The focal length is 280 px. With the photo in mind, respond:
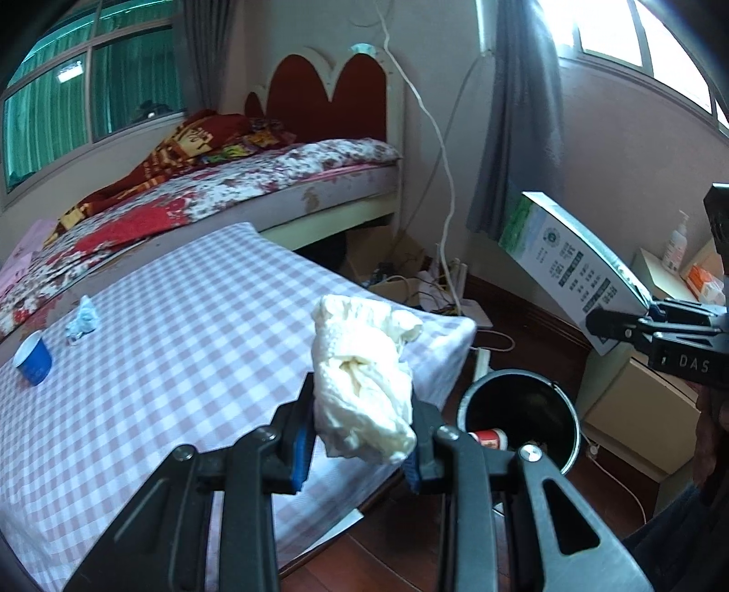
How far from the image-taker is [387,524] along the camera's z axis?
0.445m

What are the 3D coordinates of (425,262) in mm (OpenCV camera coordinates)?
(301, -212, 1167)

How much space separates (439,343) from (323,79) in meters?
1.343

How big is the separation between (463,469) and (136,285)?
21.20 inches

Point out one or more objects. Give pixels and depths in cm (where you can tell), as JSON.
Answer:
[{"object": "crumpled white tissue wad", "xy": [365, 378], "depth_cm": 9.2}, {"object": "blue scrap", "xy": [82, 318]}, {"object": "blue paper cup", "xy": [32, 360]}, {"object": "round black bin", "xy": [519, 410], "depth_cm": 48.2}]

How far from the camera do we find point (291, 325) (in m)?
0.285

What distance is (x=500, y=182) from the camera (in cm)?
64.2

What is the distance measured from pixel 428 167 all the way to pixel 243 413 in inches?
40.62

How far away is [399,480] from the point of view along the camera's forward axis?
18.77 inches

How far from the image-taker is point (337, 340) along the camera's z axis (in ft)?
0.345

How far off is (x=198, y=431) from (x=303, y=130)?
4.867ft

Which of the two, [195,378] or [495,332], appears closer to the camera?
[195,378]

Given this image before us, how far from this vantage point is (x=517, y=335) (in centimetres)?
85.8

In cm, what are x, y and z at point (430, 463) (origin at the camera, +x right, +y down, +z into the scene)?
(2.1, 4.3, 6.9)

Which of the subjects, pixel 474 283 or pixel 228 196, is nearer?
pixel 228 196

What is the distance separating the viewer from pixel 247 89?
1.406m

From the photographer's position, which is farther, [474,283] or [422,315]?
[474,283]

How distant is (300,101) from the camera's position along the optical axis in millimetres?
1135
